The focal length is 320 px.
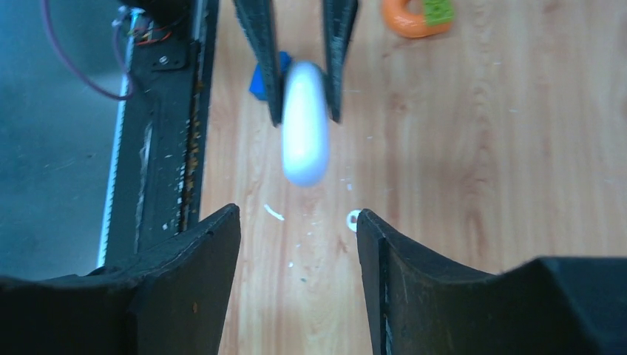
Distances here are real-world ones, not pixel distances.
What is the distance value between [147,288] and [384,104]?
39.8 centimetres

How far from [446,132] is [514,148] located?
80 mm

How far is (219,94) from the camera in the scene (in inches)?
18.86

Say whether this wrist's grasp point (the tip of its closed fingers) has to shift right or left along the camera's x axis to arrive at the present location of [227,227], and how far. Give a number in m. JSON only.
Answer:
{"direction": "left", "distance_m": 0.027}

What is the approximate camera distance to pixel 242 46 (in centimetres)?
48.3

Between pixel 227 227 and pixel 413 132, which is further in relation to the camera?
pixel 413 132

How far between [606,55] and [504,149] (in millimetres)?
160

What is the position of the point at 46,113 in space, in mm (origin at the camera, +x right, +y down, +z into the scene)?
(-459, -109, 548)

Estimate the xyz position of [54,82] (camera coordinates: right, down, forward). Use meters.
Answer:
(-0.453, -0.165, 0.556)

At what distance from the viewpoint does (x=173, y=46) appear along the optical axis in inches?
19.68

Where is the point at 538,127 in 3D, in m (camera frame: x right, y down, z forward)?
(0.273, -0.058, 0.376)

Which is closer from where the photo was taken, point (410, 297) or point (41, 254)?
point (410, 297)

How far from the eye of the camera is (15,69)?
0.581 meters

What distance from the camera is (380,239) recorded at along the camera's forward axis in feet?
0.334

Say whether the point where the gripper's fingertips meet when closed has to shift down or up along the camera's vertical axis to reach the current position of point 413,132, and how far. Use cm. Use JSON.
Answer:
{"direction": "up", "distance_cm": 7.3}

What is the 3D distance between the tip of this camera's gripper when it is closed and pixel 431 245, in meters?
0.285

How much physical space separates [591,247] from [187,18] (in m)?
0.624

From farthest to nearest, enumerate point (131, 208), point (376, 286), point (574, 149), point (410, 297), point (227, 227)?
point (131, 208) > point (574, 149) > point (227, 227) > point (376, 286) > point (410, 297)

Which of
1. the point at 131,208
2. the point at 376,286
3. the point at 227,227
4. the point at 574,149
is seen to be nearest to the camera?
the point at 376,286

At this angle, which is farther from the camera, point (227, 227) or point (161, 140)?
point (161, 140)

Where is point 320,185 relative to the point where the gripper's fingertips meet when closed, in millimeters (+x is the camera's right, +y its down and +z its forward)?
(19, -5, 274)

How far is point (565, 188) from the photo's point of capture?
36.0cm

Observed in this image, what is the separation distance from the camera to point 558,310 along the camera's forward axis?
3.3 centimetres

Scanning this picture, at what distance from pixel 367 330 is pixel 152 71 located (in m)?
0.494

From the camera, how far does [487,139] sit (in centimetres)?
38.7

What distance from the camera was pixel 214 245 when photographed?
10.9 centimetres

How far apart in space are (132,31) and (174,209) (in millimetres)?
317
